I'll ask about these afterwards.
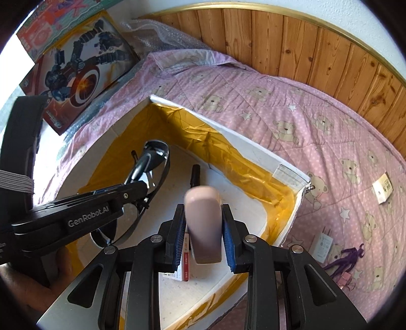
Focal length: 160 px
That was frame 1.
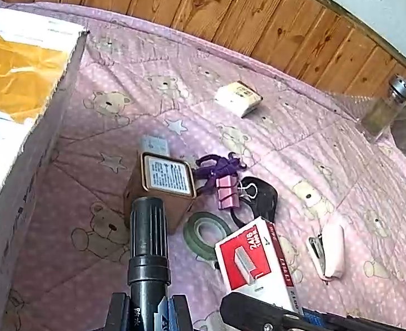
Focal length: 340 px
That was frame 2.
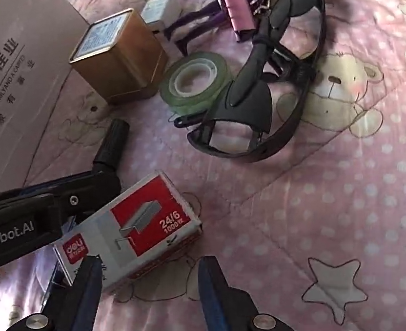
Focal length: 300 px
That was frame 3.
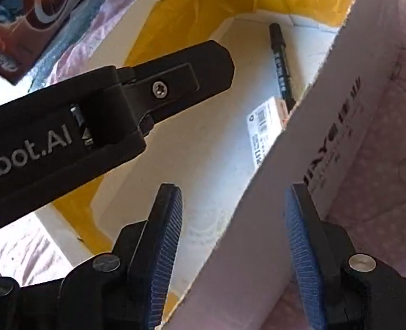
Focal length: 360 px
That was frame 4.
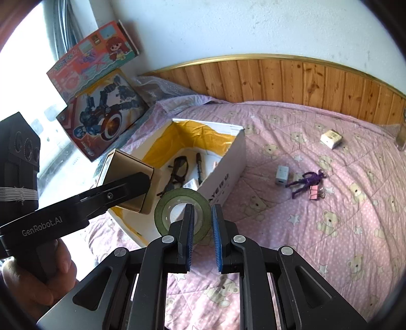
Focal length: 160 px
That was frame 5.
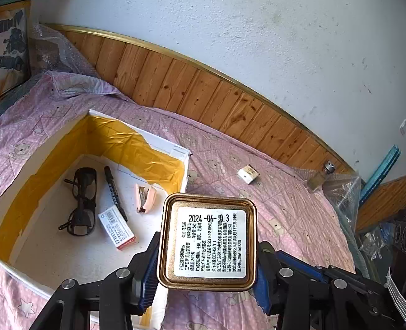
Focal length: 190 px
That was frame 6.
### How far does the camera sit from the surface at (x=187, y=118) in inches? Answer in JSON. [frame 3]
{"estimate_in": 6.8}

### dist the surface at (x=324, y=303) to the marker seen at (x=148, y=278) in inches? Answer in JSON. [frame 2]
{"estimate_in": 11.1}

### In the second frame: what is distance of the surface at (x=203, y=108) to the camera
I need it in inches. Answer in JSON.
{"estimate_in": 19.4}

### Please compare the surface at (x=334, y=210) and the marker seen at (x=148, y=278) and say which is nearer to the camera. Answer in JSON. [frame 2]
{"estimate": "marker seen at (x=148, y=278)"}

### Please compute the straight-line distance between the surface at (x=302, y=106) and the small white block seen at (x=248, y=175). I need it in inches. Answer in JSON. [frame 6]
{"estimate_in": 15.5}

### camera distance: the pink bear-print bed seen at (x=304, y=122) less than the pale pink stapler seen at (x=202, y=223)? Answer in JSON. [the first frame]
{"estimate": false}

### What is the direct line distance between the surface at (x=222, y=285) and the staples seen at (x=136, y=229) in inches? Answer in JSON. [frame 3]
{"estimate_in": 2.2}

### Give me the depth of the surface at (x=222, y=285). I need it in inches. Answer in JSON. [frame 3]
{"estimate_in": 3.8}

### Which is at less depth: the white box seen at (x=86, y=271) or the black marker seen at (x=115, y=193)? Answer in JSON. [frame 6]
{"estimate": "white box"}

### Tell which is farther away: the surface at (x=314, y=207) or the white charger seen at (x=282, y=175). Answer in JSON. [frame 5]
{"estimate": "white charger seen at (x=282, y=175)"}

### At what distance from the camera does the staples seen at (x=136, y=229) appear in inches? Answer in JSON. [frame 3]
{"estimate_in": 5.4}

